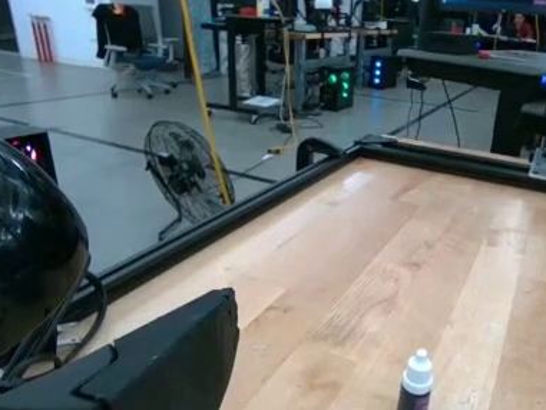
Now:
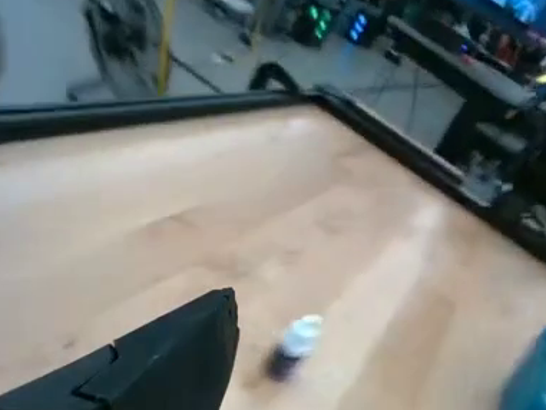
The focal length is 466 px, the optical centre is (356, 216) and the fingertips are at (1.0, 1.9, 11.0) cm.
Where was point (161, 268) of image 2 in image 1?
[274, 356]
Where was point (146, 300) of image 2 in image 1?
[270, 389]
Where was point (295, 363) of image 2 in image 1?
[427, 399]
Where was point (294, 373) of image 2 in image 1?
out of view
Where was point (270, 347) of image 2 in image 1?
[398, 392]
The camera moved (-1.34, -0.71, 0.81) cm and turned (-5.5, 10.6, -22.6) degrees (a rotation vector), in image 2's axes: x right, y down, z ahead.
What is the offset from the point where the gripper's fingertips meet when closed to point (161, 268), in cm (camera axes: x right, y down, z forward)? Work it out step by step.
In image 1: (274, 356)
Lens distortion: small, but there's too little parallax to triangulate reliably
Estimated depth ≈ 29.9 cm
Right of the camera = (x − centre x) × depth ÷ focal length = (161 − 356) × 29.9 ÷ 466 = -12.5 cm
Down from the camera = (y − centre y) × depth ÷ focal length = (268 − 216) × 29.9 ÷ 466 = 3.3 cm
Offset = (right, down, depth) − fingertips = (-12.5, 3.3, 29.9) − (1.0, 1.9, 11.0) = (-13.5, 1.4, 18.9) cm
Between the fingers? no
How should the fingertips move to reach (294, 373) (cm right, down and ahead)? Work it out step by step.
In image 1: out of view, so can't triangulate
Estimated depth ≈ 28.6 cm
Right of the camera = (x − centre x) × depth ÷ focal length = (294 − 356) × 28.6 ÷ 466 = -3.8 cm
Down from the camera = (y − centre y) × depth ÷ focal length = (373 − 216) × 28.6 ÷ 466 = 9.6 cm
Offset = (right, down, depth) − fingertips = (-3.8, 9.6, 28.6) − (1.0, 1.9, 11.0) = (-4.8, 7.7, 17.6) cm
Between the fingers? no
